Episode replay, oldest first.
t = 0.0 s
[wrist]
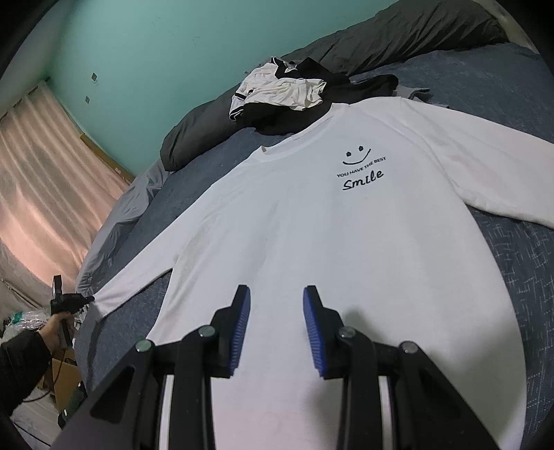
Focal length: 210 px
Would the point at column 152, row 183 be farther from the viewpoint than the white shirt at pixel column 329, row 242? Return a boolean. True
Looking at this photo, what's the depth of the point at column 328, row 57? 49.7 centimetres
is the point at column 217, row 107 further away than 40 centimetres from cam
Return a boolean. True
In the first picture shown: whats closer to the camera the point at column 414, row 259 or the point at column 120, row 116 The point at column 414, row 259
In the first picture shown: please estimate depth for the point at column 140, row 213 96.1 centimetres
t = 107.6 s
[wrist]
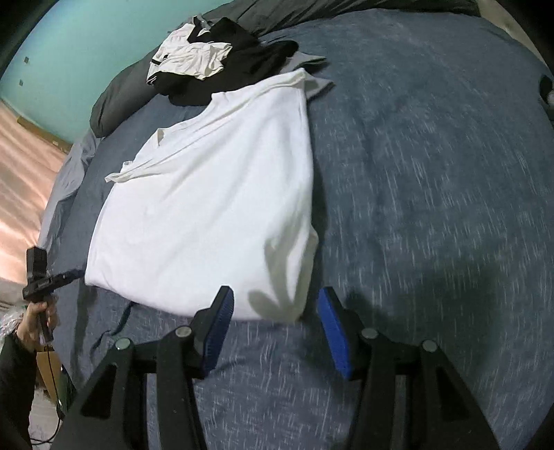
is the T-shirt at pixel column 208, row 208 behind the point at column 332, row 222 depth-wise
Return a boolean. True
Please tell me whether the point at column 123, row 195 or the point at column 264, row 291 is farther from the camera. The point at column 123, row 195
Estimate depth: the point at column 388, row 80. 19.2 centimetres
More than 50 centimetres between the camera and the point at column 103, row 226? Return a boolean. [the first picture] True
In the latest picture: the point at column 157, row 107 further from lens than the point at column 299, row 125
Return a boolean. True
